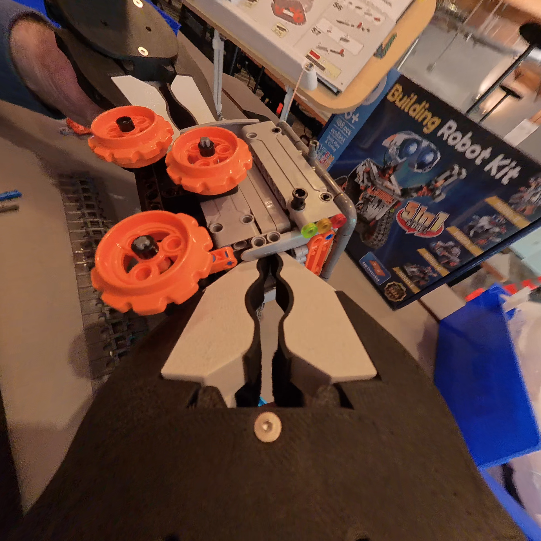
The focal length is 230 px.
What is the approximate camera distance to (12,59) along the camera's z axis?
0.581 ft

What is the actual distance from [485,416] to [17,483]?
33.2 cm

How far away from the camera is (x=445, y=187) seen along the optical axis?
11.60 inches

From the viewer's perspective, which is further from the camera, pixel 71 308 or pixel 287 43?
pixel 287 43

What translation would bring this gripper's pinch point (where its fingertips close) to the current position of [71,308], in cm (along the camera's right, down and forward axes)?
(-14.9, 4.3, 1.6)

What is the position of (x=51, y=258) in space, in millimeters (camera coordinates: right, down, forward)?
(-177, -9, 184)

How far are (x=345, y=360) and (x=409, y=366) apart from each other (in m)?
0.019

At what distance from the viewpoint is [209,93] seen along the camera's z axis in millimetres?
188

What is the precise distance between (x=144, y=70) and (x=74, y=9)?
41 millimetres

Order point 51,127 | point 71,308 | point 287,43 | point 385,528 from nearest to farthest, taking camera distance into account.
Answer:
point 385,528 < point 71,308 < point 51,127 < point 287,43

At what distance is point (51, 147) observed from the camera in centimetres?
25.2

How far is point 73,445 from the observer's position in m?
0.050

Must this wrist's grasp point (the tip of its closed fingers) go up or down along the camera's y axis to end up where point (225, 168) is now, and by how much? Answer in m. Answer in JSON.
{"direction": "up", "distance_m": 0.031}

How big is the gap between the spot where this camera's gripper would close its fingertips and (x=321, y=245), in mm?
38

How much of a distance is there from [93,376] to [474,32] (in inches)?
309.98

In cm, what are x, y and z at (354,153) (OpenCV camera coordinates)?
(13.9, -19.2, 37.3)

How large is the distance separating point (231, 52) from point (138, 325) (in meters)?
3.209

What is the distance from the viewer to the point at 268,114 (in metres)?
0.731

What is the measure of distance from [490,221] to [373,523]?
35.0 centimetres

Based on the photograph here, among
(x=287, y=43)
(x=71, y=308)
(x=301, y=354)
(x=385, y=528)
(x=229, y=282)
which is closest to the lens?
(x=385, y=528)

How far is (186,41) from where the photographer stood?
91.2cm

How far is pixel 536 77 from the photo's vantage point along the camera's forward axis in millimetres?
4290

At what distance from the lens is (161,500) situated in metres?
0.040

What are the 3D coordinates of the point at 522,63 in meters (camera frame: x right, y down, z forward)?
(4.649, -3.817, 4.186)

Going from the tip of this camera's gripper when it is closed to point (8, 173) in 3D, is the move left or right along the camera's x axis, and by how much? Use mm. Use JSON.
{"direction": "left", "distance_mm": 244}

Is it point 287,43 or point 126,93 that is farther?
point 287,43

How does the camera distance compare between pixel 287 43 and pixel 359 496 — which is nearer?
pixel 359 496
